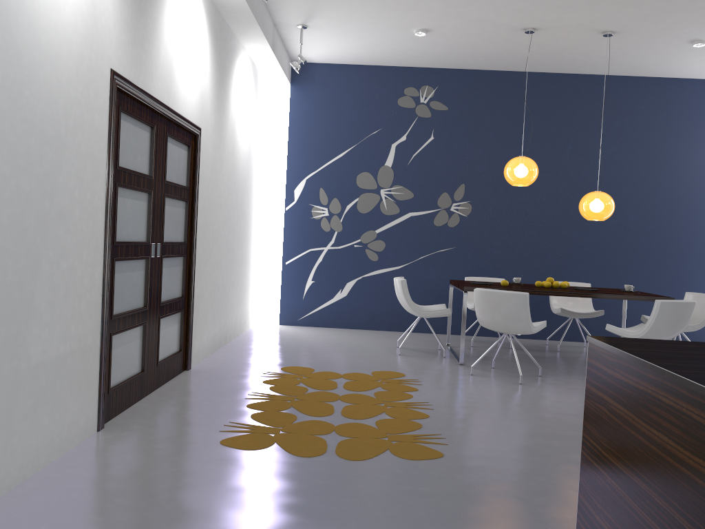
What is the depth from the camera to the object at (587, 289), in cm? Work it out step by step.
Edge pixels: (574, 288), (597, 289)
Physical span across the line of sight: about 24.9 cm
Span in pixels = sqrt((597 - 574)^2 + (289 - 288)^2) = 23 px
Focal length: about 610 px
Distance = focal length * physical span / span in pixels = 610 * 24.9 / 23 = 660.4 cm
